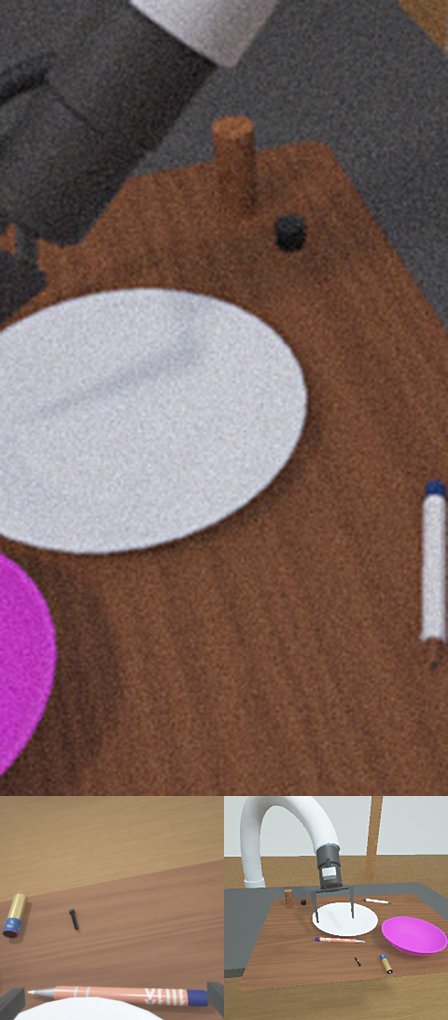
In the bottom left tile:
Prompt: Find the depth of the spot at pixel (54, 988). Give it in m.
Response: about 0.161 metres

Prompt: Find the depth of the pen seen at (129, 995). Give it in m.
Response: about 0.146 metres

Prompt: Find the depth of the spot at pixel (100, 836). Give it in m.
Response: about 1.665 metres

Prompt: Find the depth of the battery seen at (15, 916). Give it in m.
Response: about 0.212 metres

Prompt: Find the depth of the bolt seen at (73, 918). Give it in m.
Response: about 0.208 metres

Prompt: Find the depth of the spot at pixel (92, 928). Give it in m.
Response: about 0.203 metres

